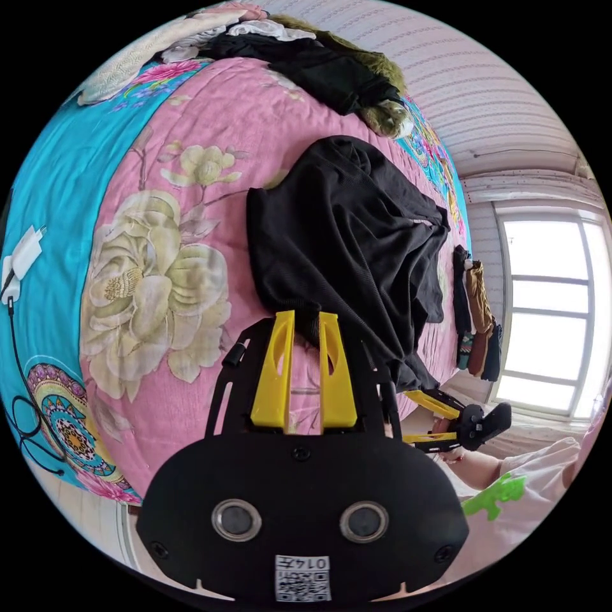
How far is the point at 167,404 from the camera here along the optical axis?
4.56 inches

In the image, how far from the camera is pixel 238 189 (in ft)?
0.499

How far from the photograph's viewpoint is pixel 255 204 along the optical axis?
15.6 cm

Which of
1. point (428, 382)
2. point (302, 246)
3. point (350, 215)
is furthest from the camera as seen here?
point (428, 382)

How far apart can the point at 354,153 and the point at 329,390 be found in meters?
0.300

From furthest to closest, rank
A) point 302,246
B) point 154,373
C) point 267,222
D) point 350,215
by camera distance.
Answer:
point 350,215
point 302,246
point 267,222
point 154,373

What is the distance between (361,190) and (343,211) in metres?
0.068

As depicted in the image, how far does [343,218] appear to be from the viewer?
21.1cm

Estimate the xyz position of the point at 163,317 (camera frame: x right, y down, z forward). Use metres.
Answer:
(-0.123, 0.006, 0.124)

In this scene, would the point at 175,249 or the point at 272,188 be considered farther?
the point at 272,188

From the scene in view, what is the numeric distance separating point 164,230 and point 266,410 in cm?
17.0

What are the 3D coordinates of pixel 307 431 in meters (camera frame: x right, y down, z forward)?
(0.001, 0.165, 0.215)

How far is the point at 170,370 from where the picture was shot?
0.122 meters

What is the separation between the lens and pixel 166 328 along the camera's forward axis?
12.5cm

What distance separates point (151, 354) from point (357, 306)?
23.3cm

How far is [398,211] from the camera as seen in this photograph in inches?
10.67

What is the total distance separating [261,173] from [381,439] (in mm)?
238

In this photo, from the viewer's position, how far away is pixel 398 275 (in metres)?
0.284

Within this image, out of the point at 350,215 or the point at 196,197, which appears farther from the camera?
the point at 350,215

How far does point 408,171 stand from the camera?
1.197ft

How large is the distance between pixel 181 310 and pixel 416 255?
40.0 centimetres

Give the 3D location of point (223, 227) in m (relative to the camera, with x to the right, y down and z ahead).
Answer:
(-0.081, -0.081, 0.152)
